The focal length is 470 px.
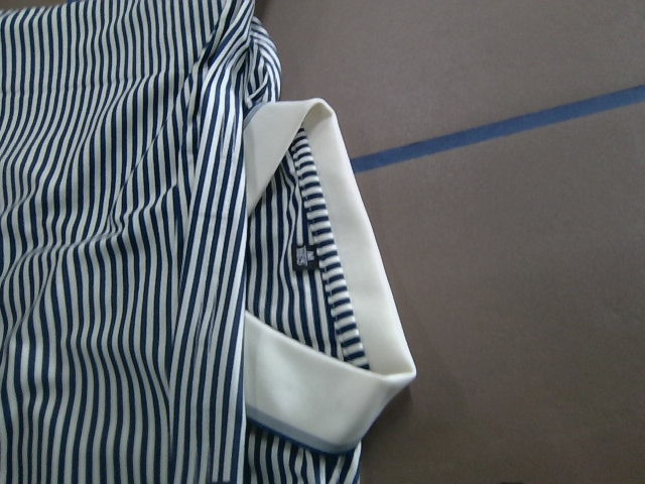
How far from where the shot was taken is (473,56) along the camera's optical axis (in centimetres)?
28.3

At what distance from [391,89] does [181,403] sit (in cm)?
20.9

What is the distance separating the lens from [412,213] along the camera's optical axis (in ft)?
0.819

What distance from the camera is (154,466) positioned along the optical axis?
212 millimetres

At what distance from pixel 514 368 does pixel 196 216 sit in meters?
0.173

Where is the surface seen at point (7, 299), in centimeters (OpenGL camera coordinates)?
(-17.2, -3.2, -25.2)

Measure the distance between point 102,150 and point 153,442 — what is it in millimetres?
169

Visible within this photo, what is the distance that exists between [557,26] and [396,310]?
0.204 m

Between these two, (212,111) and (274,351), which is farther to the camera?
(212,111)

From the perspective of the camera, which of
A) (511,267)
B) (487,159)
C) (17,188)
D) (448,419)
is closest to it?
(448,419)

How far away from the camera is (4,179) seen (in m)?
0.285

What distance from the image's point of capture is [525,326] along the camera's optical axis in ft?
0.724

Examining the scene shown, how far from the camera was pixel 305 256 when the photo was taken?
240mm

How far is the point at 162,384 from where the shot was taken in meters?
0.223

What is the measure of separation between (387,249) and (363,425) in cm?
8.7

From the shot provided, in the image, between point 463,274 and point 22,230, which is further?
point 22,230

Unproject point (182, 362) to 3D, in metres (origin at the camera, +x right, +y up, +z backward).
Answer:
(-0.066, -0.058, -0.220)

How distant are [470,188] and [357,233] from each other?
6.7 centimetres

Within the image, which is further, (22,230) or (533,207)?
(22,230)

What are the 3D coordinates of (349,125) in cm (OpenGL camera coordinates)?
(1.5, 6.8, -27.6)

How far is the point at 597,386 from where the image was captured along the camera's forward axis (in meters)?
0.208

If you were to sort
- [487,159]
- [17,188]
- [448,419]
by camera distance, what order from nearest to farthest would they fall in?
1. [448,419]
2. [487,159]
3. [17,188]

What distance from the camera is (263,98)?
27.7cm
